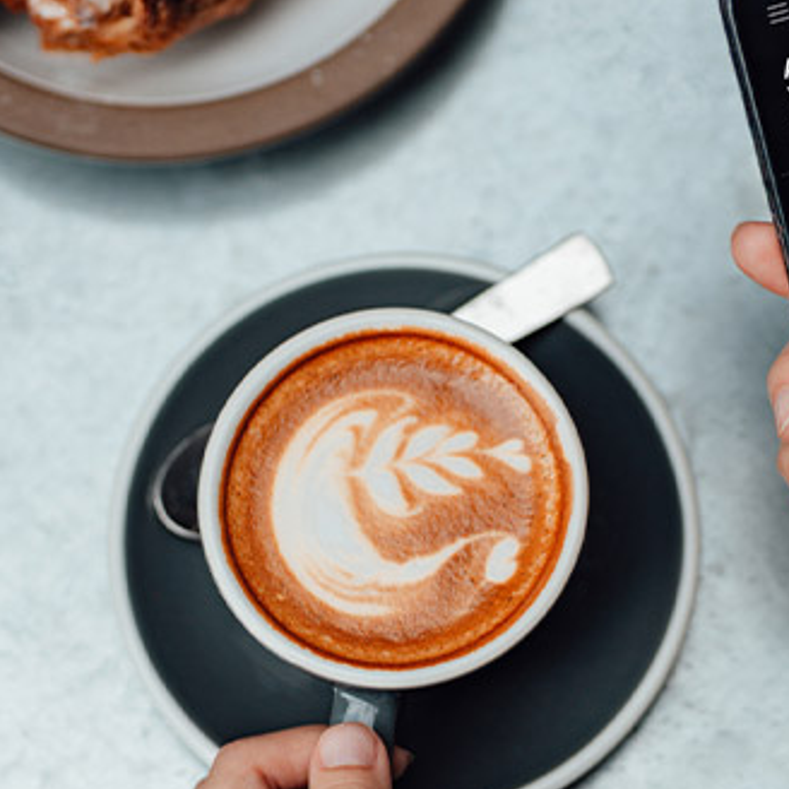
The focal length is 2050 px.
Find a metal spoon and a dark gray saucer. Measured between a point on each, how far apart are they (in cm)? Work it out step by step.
Metal spoon: at (489, 313), depth ≈ 51.4 cm
Dark gray saucer: at (499, 701), depth ≈ 50.9 cm
Difference across the image ≈ 9.7 cm
Depth difference = 51.4 - 50.9 = 0.5 cm
Distance = √(difference across the image² + depth difference²) = √(9.7² + 0.5²) = 9.7 cm
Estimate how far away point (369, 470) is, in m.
0.494
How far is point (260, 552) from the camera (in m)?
0.491
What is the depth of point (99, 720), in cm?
54.0
